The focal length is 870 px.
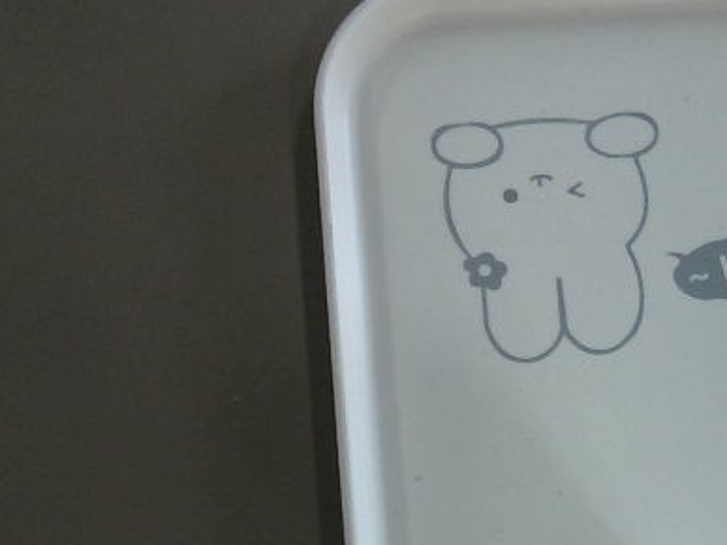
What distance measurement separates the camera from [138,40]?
231mm

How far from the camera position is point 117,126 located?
22.8 cm

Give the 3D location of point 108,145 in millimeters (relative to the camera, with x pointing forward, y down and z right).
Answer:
(227, -32, -64)

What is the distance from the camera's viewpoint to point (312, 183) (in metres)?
0.226

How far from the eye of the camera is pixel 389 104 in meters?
0.227

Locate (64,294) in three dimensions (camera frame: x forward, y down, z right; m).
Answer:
(0.222, 0.005, -0.074)

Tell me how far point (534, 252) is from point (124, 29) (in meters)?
0.120

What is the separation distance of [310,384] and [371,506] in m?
0.034

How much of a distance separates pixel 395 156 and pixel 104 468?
10.5 centimetres

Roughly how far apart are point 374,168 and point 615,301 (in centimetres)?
7.1

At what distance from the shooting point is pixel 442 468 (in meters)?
0.215

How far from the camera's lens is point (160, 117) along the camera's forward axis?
229 mm

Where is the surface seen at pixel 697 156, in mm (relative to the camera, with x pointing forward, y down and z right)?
(226, -31, 88)

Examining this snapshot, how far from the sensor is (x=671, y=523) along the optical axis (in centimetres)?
21.3

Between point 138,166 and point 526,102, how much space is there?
101 mm

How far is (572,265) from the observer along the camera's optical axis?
222 mm

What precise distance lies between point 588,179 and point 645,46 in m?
0.040

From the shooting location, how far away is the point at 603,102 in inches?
8.97
